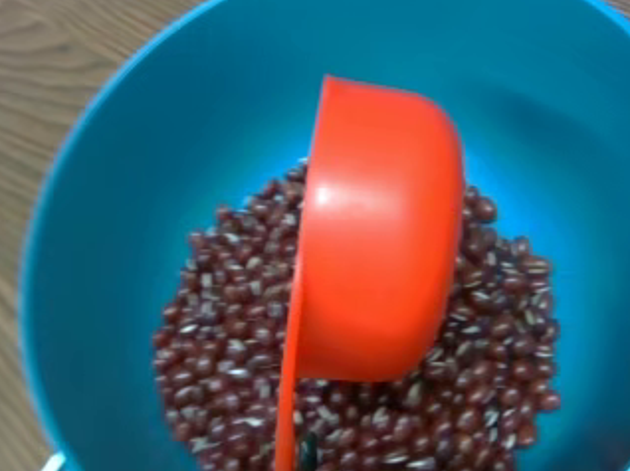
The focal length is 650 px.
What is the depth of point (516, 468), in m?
0.171
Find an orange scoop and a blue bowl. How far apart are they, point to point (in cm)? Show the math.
Orange scoop: pixel (379, 230), depth ≈ 11.1 cm
Blue bowl: pixel (555, 86), depth ≈ 17.5 cm
Gap in the image plane ≈ 7.4 cm
Depth gap = 17.5 - 11.1 = 6.4 cm
Straight-line distance = sqrt(gap in the image plane^2 + depth gap^2) = sqrt(7.4^2 + 6.4^2) = 9.8 cm
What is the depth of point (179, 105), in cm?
19.9
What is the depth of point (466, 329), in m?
0.188
